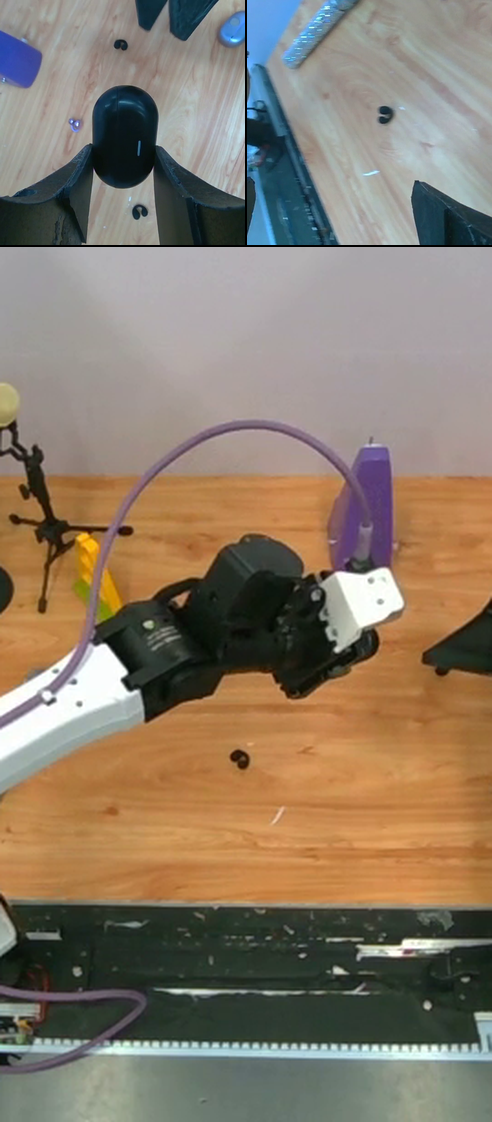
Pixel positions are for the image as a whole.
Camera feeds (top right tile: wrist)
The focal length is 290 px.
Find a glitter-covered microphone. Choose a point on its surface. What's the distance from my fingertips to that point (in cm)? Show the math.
Where the fingertips would meet: at (332, 186), depth ≈ 14.9 cm
Glitter-covered microphone: at (320, 25), depth ≈ 59.3 cm
Forward = object depth - fingertip depth = 59.3 - 14.9 = 44.4 cm
Right of the fingertips ≈ -4.2 cm
Down from the fingertips ≈ -27.7 cm
Distance = sqrt(forward^2 + right^2 + down^2) = sqrt(44.4^2 + (-4.2)^2 + (-27.7)^2) = 52.5 cm
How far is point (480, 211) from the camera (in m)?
0.305
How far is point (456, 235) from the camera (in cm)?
8.9
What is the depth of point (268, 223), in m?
0.616
